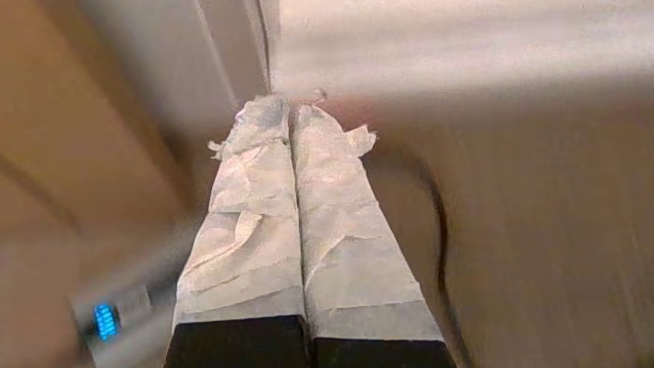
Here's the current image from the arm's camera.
| point x=292, y=16 camera distance | 80 cm |
| measured depth of point x=432, y=214 | 77 cm |
| depth reading for point x=9, y=42 | 41 cm |
| point x=479, y=124 vs point x=118, y=156 nearer | point x=118, y=156 |
